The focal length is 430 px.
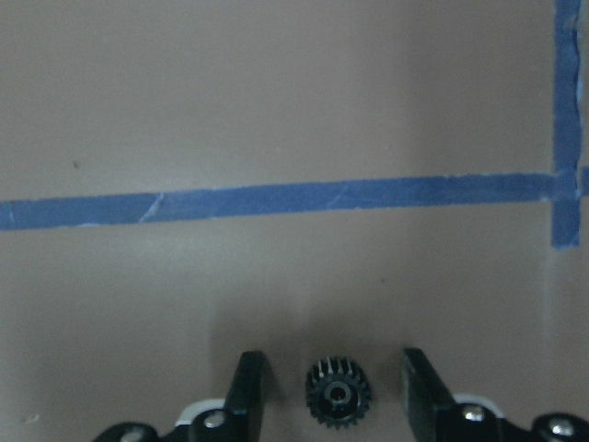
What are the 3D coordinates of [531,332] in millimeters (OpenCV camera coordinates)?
(82, 39, 149)

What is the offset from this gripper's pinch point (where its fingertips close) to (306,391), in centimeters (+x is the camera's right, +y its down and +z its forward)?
(-0.9, 0.1, -1.3)

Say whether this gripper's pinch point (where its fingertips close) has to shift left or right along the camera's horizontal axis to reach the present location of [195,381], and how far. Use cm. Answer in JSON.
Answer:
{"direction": "left", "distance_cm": 4.8}

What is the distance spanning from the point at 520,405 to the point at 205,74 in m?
0.159

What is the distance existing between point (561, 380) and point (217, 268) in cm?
12.8

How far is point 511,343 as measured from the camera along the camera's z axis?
150mm

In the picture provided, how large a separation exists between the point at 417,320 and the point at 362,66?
88 millimetres

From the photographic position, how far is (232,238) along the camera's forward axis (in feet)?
0.475

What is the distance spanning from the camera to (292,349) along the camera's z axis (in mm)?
150

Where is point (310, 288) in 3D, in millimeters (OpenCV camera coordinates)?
(5, 23, 147)

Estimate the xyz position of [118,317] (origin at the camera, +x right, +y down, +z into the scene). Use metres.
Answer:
(-0.062, 0.033, 0.148)

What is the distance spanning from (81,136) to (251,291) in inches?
3.01

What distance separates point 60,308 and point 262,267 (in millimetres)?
72

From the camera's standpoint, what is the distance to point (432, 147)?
14.2cm

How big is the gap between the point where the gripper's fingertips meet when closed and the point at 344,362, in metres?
0.016

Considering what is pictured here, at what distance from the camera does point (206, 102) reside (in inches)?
5.50

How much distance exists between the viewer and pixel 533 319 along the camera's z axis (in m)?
0.149

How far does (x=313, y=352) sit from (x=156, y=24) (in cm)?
12.1

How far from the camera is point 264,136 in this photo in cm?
14.1

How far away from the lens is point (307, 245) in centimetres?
14.5

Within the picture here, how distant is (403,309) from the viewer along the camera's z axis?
0.148 m
